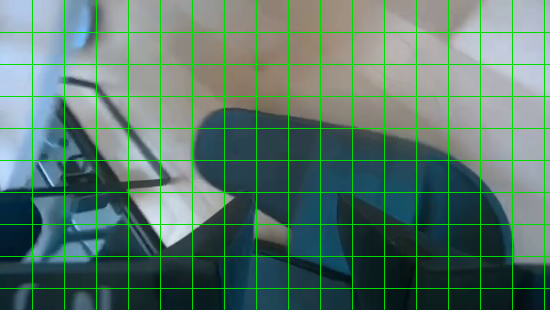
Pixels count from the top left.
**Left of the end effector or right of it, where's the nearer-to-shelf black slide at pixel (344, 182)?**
right

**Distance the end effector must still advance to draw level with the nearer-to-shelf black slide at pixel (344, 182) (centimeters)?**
7.2 cm

